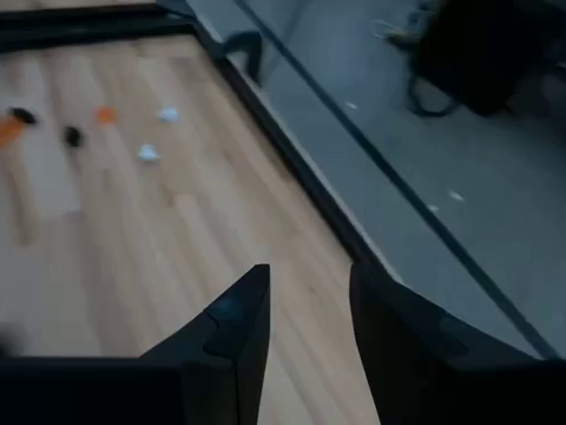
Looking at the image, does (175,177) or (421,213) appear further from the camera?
(421,213)

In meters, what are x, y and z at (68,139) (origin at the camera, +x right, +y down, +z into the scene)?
(-0.260, -0.088, 0.455)

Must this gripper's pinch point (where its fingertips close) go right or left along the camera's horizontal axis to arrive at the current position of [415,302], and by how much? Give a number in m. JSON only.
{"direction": "right", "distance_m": 0.020}

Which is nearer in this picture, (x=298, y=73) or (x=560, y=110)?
(x=298, y=73)

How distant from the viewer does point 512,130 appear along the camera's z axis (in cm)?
226.0

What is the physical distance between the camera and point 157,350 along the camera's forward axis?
0.061 meters

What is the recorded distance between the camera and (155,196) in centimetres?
43.9

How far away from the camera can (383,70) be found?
232.4 centimetres

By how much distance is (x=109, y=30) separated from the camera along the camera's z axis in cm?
58.6

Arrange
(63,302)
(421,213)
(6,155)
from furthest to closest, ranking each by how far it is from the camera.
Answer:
(421,213) → (6,155) → (63,302)

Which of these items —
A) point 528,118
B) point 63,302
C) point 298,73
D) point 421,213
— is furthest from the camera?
point 528,118

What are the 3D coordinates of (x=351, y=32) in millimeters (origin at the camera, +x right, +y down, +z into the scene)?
(453, -1185, 2529)

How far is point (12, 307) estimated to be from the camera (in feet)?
1.094

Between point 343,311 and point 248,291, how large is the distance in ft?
1.120

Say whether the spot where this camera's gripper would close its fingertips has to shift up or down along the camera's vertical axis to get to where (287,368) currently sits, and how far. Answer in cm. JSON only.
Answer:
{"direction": "down", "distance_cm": 12.8}

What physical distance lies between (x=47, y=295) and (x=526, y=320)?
1671 millimetres

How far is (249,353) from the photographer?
0.070 meters

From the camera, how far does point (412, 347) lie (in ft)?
0.224

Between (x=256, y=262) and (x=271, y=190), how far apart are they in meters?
0.107

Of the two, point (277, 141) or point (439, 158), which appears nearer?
point (277, 141)

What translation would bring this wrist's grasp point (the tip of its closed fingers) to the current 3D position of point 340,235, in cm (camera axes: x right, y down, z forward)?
(6.0, 0.9, 35.0)

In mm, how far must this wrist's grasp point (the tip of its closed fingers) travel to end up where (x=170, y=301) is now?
294

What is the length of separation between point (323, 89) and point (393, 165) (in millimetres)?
592

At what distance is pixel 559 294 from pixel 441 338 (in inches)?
76.13

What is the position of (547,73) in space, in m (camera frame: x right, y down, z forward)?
(1.590, -0.833, 2.327)

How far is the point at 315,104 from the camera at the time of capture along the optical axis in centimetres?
200.2

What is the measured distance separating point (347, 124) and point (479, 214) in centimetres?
75.6
